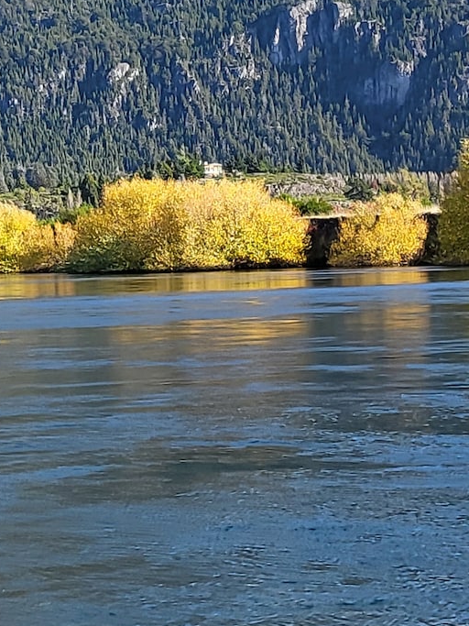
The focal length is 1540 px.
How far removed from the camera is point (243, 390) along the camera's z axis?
2838cm

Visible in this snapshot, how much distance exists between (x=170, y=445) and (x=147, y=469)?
2.15 metres

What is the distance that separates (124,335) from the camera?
151ft

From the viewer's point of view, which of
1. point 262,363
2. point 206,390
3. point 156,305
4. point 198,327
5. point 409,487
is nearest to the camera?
point 409,487

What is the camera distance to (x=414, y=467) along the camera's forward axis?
734 inches

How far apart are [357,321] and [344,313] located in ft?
13.6

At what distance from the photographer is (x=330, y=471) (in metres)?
18.5

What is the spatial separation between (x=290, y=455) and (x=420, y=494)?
361cm

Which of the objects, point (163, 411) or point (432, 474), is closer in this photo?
point (432, 474)

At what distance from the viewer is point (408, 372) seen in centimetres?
3070

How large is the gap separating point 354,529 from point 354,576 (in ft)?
6.85

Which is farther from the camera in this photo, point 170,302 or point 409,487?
point 170,302

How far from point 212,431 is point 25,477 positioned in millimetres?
4573

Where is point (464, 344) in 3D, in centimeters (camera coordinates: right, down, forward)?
(555, 75, 3754)

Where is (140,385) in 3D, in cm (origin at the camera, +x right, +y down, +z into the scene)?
(-184, 142, 3014)

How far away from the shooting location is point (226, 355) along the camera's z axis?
3663 centimetres

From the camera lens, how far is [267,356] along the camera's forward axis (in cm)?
3596

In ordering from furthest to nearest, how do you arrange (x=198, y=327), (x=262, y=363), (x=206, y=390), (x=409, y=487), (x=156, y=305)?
(x=156, y=305) > (x=198, y=327) > (x=262, y=363) > (x=206, y=390) > (x=409, y=487)

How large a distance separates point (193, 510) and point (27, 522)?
5.78ft

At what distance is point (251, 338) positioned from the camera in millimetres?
42134

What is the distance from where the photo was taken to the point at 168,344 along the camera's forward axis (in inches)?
1634

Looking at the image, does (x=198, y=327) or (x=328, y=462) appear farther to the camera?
(x=198, y=327)

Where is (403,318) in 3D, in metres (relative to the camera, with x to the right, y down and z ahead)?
(5.27, 0.17, 48.50)
